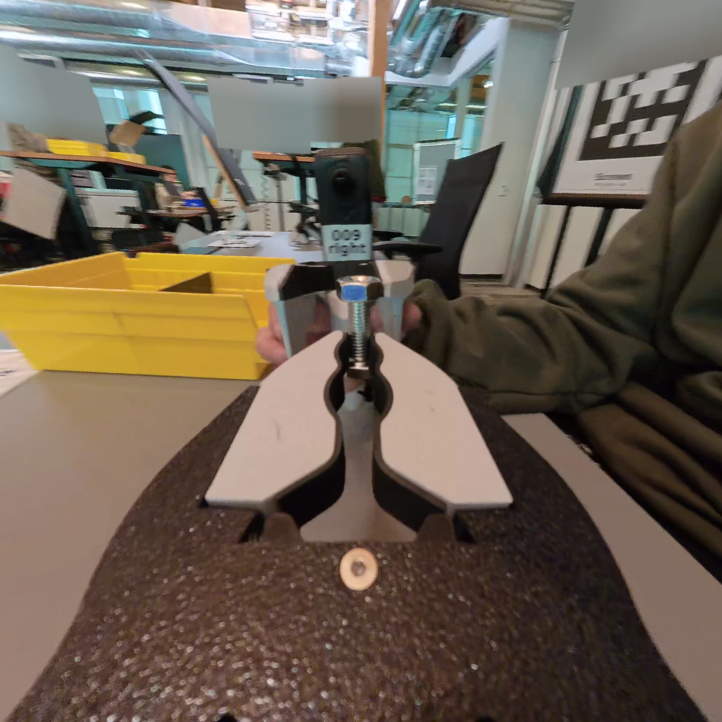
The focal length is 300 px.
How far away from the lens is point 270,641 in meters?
0.042

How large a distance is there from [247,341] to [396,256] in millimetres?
905

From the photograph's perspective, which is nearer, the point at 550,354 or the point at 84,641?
the point at 84,641

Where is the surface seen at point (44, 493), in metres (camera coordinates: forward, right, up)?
(0.209, -0.218, -0.092)

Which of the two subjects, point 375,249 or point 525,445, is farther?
point 375,249

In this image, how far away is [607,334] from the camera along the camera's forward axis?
26.4cm

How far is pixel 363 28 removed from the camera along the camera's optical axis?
3.720m

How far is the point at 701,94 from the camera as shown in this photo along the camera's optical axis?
0.472m

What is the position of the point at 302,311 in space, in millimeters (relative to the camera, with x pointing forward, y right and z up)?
(183, -35, 30)

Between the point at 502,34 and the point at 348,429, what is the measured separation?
456.0cm

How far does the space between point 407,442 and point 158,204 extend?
15.879 ft

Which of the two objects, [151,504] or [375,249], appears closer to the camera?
[151,504]

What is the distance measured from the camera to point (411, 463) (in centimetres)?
7.1

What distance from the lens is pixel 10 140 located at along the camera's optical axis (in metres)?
2.376

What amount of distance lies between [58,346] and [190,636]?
1.387 ft

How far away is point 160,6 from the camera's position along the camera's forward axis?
389.7 cm

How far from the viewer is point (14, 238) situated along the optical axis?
258.2cm

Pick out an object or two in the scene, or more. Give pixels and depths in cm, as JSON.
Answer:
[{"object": "black chair", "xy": [461, 219], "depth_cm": 111.9}, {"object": "silver hex bolt", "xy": [357, 324], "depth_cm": 12.4}, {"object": "nut", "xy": [358, 370], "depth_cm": 12.9}, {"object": "grey table", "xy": [97, 469], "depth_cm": 23.0}, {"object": "yellow bin", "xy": [137, 324], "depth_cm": 30.8}, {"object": "olive sleeve", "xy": [547, 332], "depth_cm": 26.9}]
